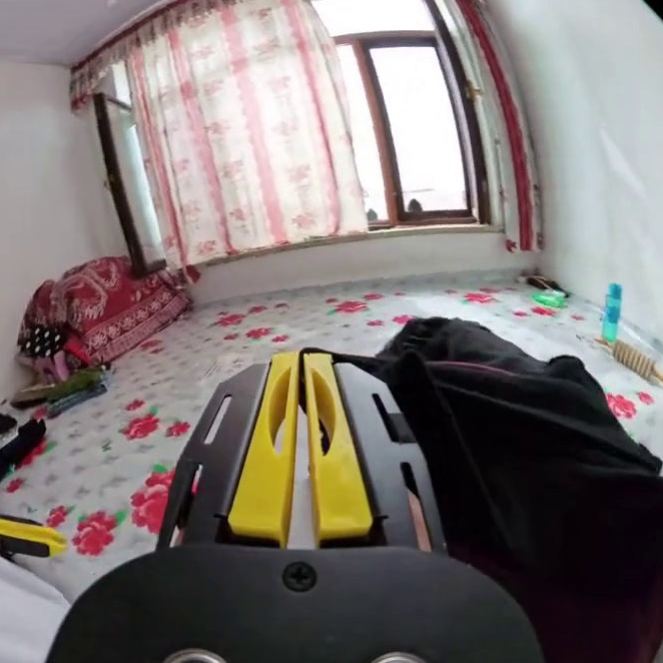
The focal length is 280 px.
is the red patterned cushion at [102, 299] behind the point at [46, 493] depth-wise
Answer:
yes
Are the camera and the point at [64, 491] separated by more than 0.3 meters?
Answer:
yes
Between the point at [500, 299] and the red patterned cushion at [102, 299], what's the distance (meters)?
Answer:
2.501 meters
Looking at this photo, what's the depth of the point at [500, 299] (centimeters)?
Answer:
158.7 centimeters
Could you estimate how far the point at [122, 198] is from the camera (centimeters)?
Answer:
153.7 centimeters
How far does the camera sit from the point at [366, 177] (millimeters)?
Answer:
1976 millimeters
